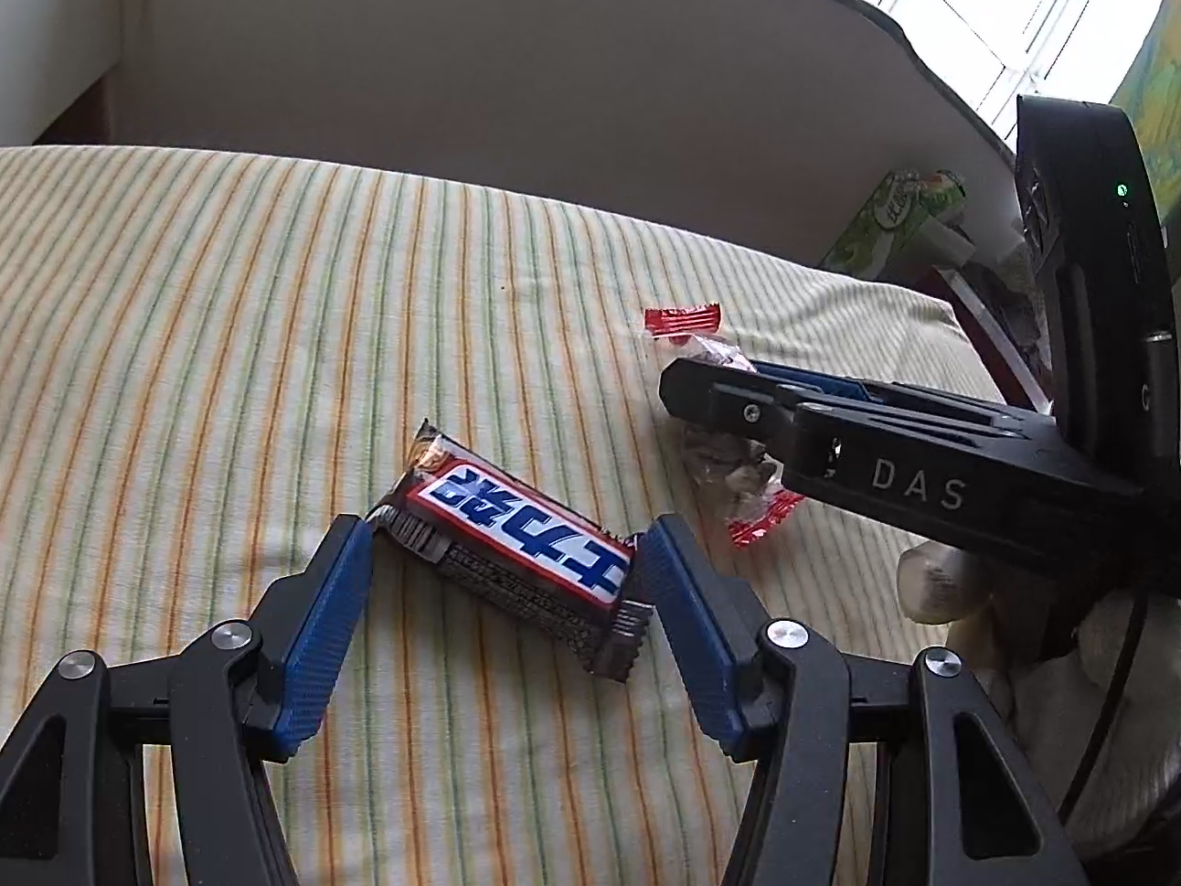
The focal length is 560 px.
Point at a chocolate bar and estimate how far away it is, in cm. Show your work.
Pixel: (492, 532)
Endpoints: (492, 603), (555, 500)
Apparent size = √((555 − 492)² + (603 − 500)²) = 121 px
Actual size ≈ 2.9 cm
Distance = focal length × actual size / apparent size = 560 × 2.9 / 121 = 13.4 cm
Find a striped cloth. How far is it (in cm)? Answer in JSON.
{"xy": [182, 359], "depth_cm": 14.6}
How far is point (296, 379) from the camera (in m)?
0.155
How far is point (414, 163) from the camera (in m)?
0.657
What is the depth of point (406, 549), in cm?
13.5
